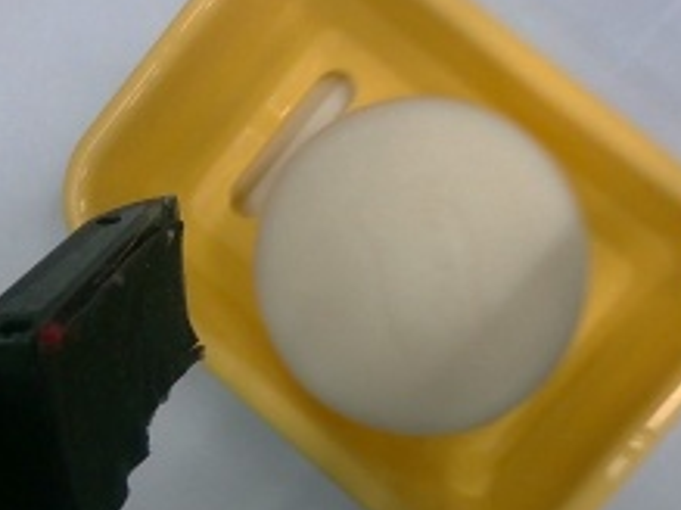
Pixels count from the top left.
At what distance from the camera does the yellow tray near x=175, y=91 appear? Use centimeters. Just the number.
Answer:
14.7
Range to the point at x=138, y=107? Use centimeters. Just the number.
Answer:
14.1
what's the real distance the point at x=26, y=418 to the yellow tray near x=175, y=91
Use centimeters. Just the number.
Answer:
9.4
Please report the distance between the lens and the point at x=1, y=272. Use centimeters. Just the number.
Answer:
19.3
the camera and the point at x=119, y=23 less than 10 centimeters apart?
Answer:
nope
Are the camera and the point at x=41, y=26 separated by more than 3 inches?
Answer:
yep
